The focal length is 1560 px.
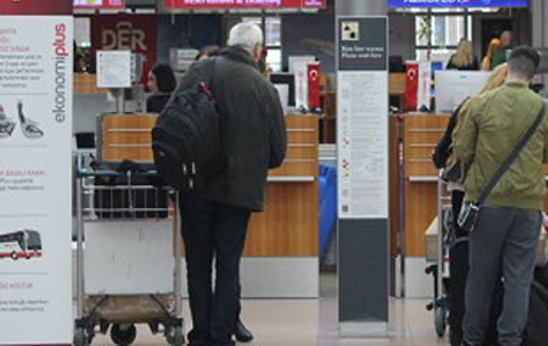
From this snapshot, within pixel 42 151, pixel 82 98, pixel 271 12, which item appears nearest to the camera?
pixel 42 151

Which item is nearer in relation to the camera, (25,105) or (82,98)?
(25,105)

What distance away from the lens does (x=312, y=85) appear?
15.0 metres

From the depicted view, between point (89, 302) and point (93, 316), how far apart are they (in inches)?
5.0

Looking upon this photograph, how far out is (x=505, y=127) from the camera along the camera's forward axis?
7507 mm

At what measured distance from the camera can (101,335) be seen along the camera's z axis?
878cm

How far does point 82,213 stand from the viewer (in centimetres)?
800

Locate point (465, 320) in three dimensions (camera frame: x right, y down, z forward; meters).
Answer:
(0.95, 0.73, 7.73)

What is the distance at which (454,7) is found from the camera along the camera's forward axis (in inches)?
1029

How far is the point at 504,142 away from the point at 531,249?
0.53 metres

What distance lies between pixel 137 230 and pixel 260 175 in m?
0.75

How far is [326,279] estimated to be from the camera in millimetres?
11131

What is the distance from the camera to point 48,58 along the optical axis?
6.94 meters

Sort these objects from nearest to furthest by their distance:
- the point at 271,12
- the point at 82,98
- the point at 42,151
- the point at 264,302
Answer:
the point at 42,151 < the point at 264,302 < the point at 82,98 < the point at 271,12

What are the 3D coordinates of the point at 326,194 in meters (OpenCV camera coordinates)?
(0.38, 0.16, 11.41)

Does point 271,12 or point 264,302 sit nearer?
point 264,302

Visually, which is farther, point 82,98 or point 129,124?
point 82,98

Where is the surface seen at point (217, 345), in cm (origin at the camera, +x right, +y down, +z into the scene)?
(-28, 84, 766)

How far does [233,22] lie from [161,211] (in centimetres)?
2084

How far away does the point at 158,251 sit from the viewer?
26.0 ft

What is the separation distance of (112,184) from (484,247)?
1.89 metres

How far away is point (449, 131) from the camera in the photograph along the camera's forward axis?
8.32 m

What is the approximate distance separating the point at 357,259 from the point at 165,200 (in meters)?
1.25
